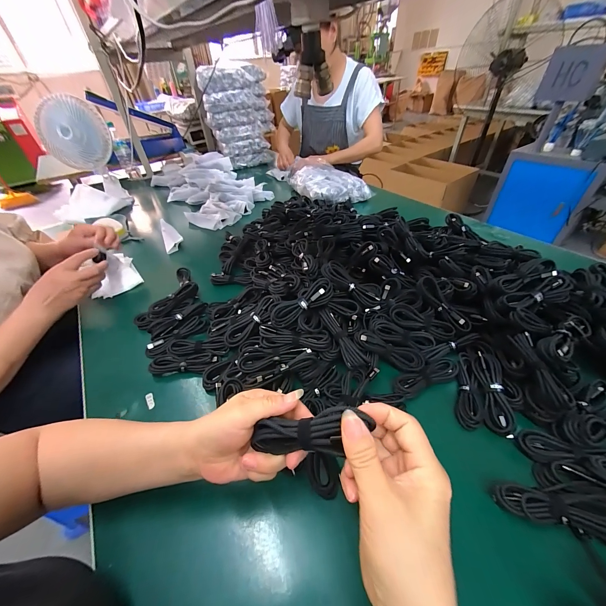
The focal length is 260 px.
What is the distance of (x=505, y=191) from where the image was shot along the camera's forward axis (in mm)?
1767

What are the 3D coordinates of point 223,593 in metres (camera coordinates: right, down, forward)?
(-0.137, 0.502, 0.448)

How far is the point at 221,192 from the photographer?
3.078 ft

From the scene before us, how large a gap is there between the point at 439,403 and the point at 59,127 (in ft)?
4.17

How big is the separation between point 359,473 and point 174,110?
66.80 inches

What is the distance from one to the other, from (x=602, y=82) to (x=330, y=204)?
1771 mm

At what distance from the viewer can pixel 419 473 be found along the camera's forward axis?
0.556 ft

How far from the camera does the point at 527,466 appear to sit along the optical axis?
315 millimetres

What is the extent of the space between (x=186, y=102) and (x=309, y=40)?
1.26 m

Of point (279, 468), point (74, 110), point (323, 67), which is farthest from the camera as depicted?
point (74, 110)

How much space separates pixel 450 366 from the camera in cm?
39.7

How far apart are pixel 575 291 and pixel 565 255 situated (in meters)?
0.30

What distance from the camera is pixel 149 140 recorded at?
4.245 ft

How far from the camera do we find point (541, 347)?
36.0cm

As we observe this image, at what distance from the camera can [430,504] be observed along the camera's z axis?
157 mm

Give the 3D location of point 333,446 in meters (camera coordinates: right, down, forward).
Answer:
(0.024, 0.112, 0.202)

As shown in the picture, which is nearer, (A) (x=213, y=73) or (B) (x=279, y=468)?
(B) (x=279, y=468)

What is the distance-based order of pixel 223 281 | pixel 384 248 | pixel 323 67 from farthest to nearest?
1. pixel 223 281
2. pixel 384 248
3. pixel 323 67

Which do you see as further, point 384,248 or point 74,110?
point 74,110

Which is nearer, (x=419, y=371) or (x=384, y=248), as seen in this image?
(x=419, y=371)

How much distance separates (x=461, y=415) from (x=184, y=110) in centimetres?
162.0

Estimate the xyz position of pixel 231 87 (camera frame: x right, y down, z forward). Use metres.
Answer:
(-0.287, -0.868, 1.042)

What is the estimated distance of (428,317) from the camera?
429 mm
